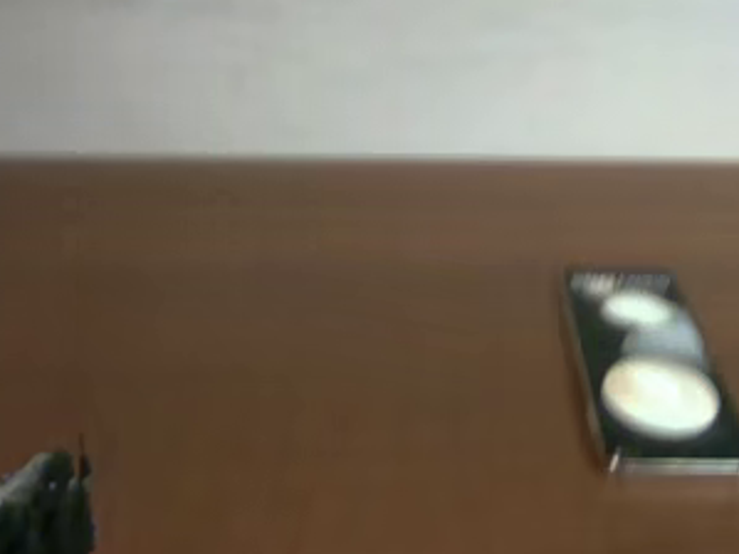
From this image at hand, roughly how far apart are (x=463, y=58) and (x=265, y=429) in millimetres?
333

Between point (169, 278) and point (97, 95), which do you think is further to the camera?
point (97, 95)

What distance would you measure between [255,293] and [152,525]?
0.546ft

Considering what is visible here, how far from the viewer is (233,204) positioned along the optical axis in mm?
577

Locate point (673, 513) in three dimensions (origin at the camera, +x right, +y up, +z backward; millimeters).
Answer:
(130, -101, -334)

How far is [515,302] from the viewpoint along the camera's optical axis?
1.537ft

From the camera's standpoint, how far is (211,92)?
61.0 centimetres

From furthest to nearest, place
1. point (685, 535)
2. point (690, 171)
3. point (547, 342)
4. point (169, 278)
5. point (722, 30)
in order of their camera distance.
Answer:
point (690, 171), point (722, 30), point (169, 278), point (547, 342), point (685, 535)

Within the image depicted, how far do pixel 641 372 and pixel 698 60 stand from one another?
1.013 ft

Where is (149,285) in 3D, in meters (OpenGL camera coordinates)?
(-0.125, -0.004, -0.490)

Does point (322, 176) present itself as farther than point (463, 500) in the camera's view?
Yes

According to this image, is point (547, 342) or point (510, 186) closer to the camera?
point (547, 342)

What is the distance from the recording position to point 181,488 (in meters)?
0.36

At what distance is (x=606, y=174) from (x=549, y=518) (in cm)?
35.2

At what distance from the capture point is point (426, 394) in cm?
40.3

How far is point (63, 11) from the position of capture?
581mm

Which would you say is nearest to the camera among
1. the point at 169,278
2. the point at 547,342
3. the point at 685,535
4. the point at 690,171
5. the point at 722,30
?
the point at 685,535

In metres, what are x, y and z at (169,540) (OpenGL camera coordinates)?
(-0.077, -0.103, -0.336)

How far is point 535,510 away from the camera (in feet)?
1.11

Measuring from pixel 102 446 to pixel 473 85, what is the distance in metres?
0.37

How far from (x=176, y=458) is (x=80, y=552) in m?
0.28

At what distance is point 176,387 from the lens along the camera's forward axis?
0.41m

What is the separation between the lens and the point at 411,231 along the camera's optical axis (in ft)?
1.78
